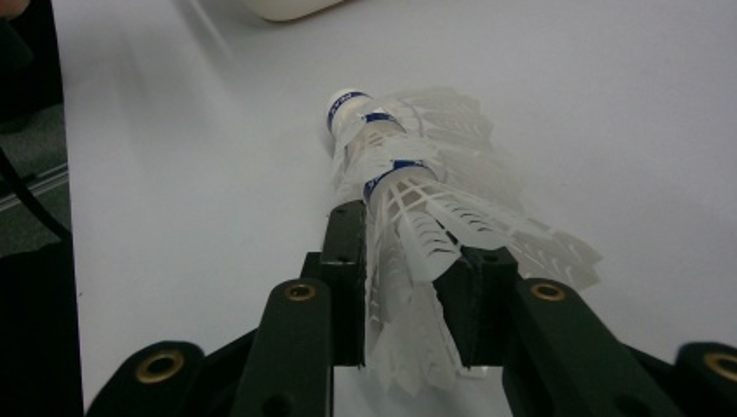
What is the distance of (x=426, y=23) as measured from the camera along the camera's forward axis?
24.6 cm

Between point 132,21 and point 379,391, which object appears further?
point 132,21

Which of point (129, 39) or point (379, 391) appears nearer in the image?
point (379, 391)

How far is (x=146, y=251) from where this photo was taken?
0.537 ft

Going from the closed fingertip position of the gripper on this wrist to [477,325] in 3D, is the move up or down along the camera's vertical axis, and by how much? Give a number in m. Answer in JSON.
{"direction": "down", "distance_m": 0.017}

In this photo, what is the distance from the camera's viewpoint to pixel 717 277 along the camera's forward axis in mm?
128

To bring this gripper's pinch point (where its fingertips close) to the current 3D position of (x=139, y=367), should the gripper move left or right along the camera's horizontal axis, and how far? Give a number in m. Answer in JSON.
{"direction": "left", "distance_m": 0.043}

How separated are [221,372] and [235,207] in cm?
11.8

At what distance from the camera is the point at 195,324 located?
0.141 metres

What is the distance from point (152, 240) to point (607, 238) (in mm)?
188

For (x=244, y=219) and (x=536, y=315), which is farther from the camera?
(x=244, y=219)

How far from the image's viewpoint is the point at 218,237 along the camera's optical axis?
0.164 meters

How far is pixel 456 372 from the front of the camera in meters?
0.104

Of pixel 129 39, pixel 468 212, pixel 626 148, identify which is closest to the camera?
pixel 468 212

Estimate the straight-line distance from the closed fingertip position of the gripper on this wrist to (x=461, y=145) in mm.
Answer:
75

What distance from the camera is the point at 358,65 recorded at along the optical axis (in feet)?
0.747

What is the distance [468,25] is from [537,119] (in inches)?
3.71

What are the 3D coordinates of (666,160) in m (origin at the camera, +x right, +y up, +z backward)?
(0.127, 0.020, -0.159)

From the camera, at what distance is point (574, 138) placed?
0.567 feet

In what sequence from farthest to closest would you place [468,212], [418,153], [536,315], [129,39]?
1. [129,39]
2. [418,153]
3. [468,212]
4. [536,315]

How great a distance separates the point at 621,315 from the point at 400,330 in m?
0.083

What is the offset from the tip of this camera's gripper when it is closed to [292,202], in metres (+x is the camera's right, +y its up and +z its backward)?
(-0.043, 0.009, -0.058)

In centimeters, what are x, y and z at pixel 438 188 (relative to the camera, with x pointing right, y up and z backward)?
(1.8, 0.5, -9.8)

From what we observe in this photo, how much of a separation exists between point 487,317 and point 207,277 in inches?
4.65

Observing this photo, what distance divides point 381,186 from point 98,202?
6.29 inches

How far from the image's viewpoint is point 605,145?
0.168 metres

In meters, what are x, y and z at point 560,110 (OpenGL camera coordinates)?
(0.094, 0.048, -0.184)
